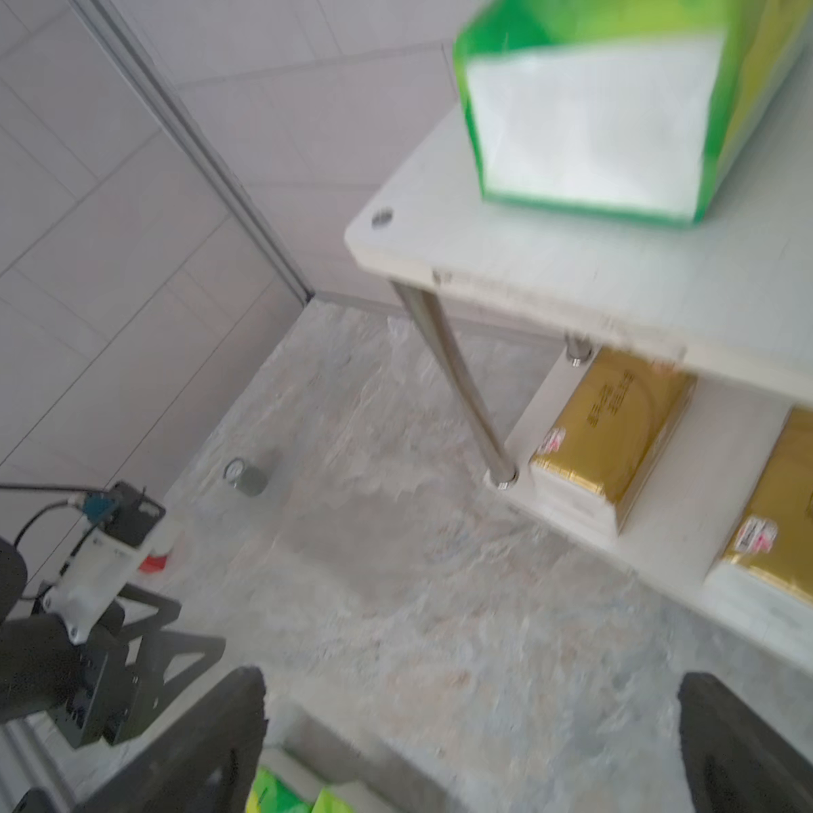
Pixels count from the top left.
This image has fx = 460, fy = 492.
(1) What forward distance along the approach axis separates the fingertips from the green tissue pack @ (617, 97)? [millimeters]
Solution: 115 mm
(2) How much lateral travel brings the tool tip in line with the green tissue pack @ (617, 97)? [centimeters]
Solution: 4.7 cm to the right
